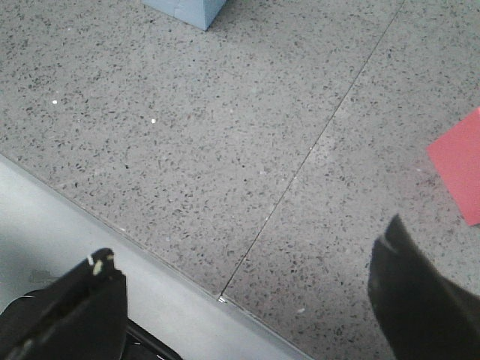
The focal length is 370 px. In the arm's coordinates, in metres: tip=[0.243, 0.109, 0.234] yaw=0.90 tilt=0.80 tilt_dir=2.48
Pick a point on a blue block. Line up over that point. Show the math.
Blue block: pixel (199, 13)
Spot straight below the gripper: (248, 307)
Offset right in the image ≈ -0.029 m
Offset up in the image ≈ 0.212 m
Image right, in the arm's axes = (cos(yaw), sin(yaw)) = (cos(0.90), sin(0.90)) = (0.622, 0.783)
Image up, in the arm's axes = (-sin(yaw), cos(yaw)) = (-0.783, 0.622)
Move = offset right × image right + offset up × image up = -0.029 × (0.622, 0.783) + 0.212 × (-0.783, 0.622) = (-0.184, 0.109) m
Goal = tip + move = (0.243, 0.109) + (-0.184, 0.109) = (0.059, 0.218) m
Length of the move = √((-0.184)² + 0.109²) = 0.214 m
Lined up already (within 0.02 m)? 0.214 ≥ 0.02, so no
